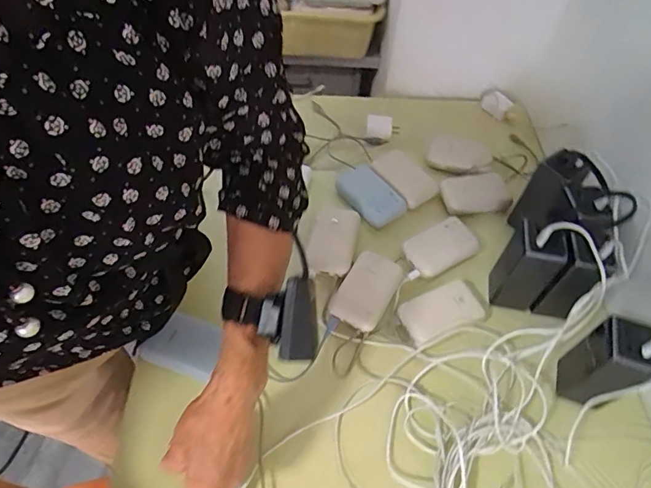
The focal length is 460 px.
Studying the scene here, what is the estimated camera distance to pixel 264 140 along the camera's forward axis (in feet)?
1.24

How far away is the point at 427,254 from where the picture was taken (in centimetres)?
63.7

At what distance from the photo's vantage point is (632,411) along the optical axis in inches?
20.10

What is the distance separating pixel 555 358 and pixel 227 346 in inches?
15.69

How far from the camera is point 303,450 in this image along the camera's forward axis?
495 millimetres

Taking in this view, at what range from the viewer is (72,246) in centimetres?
27.3

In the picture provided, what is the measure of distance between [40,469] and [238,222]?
1.06 m

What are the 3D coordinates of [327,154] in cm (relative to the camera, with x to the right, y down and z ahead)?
(0.4, -14.6, 75.6)

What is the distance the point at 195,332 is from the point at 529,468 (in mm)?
395

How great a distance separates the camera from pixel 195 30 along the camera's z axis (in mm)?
256

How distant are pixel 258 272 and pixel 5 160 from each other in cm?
21.1

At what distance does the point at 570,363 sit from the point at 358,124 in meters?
0.50

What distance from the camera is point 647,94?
0.60 meters

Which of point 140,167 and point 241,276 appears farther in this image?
point 241,276

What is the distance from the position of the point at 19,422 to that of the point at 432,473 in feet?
1.51

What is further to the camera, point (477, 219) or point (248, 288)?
point (477, 219)

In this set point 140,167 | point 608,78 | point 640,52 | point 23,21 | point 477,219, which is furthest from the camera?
point 477,219

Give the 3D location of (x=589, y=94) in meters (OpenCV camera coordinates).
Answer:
(0.374, -0.213, 0.639)

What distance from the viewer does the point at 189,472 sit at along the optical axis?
1.270 feet

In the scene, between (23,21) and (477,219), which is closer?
(23,21)

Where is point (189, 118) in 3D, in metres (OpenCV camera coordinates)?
(-0.079, -0.074, 0.275)

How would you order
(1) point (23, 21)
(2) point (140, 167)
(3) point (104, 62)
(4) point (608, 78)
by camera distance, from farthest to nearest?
(4) point (608, 78) → (2) point (140, 167) → (3) point (104, 62) → (1) point (23, 21)

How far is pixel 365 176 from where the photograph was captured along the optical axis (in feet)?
2.36
